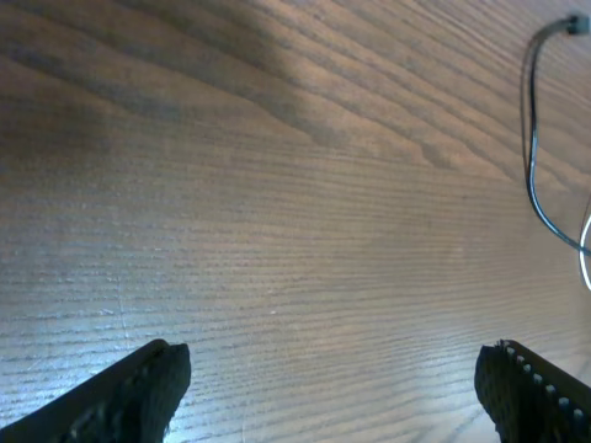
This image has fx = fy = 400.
Question: Find the depth of the spot at pixel (175, 92).
[a] 0.332 metres [b] 0.164 metres [c] 0.675 metres [d] 0.081 metres
Answer: [b] 0.164 metres

Question: Find the depth of the spot at pixel (56, 81).
[a] 0.034 metres [b] 0.144 metres [c] 0.070 metres [d] 0.017 metres
Answer: [b] 0.144 metres

Question: Find the depth of the spot at pixel (447, 48).
[a] 0.057 metres [b] 0.150 metres [c] 0.243 metres [d] 0.092 metres
Answer: [c] 0.243 metres

Question: Find the depth of the spot at pixel (390, 143).
[a] 0.226 metres [b] 0.486 metres [c] 1.042 metres [d] 2.236 metres
Answer: [a] 0.226 metres

Question: Find the depth of the spot at pixel (278, 124).
[a] 0.671 metres [b] 0.189 metres [c] 0.356 metres
Answer: [b] 0.189 metres

Question: Find the depth of the spot at pixel (512, 207).
[a] 0.533 metres [b] 0.171 metres [c] 0.940 metres [d] 0.302 metres
Answer: [d] 0.302 metres

Question: please estimate depth for the spot at pixel (558, 97)
[a] 1.178 metres [b] 0.323 metres [c] 0.169 metres [d] 0.617 metres
Answer: [b] 0.323 metres

